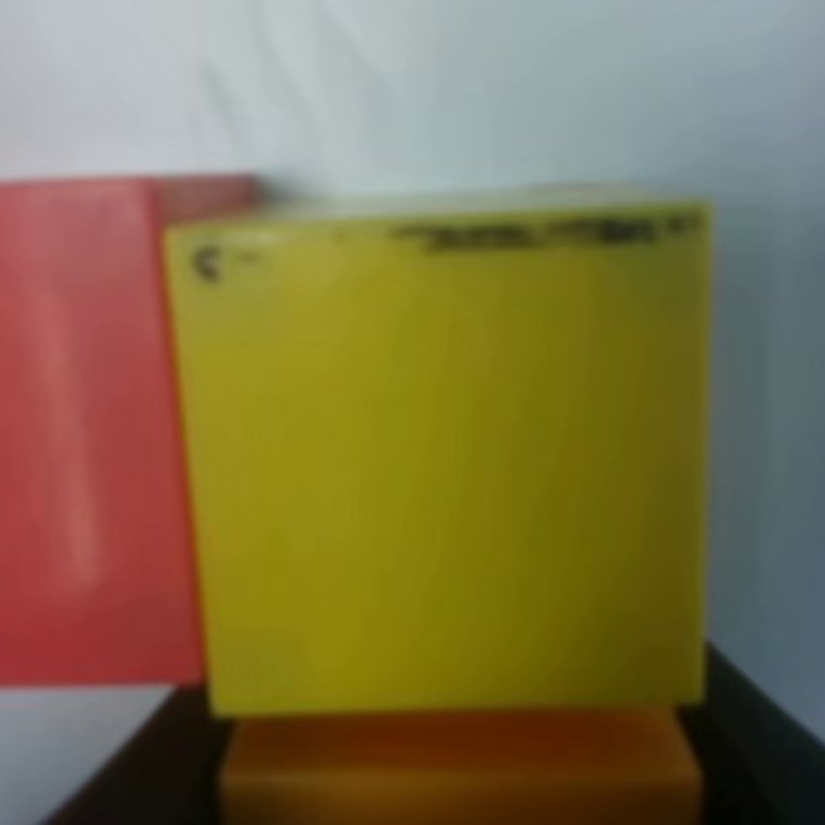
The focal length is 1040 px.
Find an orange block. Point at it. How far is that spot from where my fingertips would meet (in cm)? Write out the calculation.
Where the fingertips would meet: at (427, 674), depth ≈ 12.0 cm
Orange block: at (542, 765), depth ≈ 8.4 cm
Ahead = object depth − fingertip depth = 8.4 − 12.0 = -3.6 cm
Right of the fingertips ≈ 0.8 cm
Down from the fingertips ≈ -0.2 cm
Distance = √(ahead² + right² + down²) = √((-3.6)² + 0.8² + (-0.2)²) = 3.7 cm
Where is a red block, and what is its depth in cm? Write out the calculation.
Location: (21, 533)
Opposite edges: (52, 183), (52, 683)
Size in pixels = 683 − 183 = 500 px
Real size ≈ 3.8 cm
Distance from the camera = focal length × real size ÷ size in pixels = 1040 × 3.8 ÷ 500 = 7.9 cm
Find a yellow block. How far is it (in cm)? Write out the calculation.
Location: (446, 396)
Opposite edges: (189, 457), (703, 443)
Size in pixels = √((703 − 189)² + (457 − 443)²) = 514 px
Real size ≈ 3.6 cm
Distance from the camera = focal length × real size ÷ size in pixels = 1040 × 3.6 ÷ 514 = 7.3 cm
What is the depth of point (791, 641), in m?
0.107
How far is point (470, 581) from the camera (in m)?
0.077
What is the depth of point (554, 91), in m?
0.106
